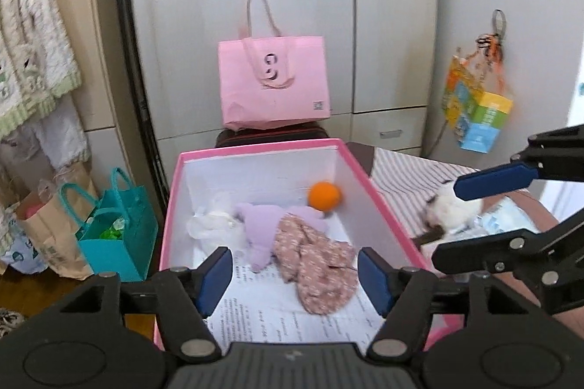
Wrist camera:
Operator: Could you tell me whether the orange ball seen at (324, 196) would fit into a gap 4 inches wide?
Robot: yes
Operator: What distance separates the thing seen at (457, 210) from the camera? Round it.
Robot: The depth is 15 inches.
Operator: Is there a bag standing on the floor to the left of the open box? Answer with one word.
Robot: Yes
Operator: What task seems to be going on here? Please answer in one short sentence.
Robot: A gripper seems to be picking up or sorting items in an open box.
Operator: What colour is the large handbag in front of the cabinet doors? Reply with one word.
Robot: Pink
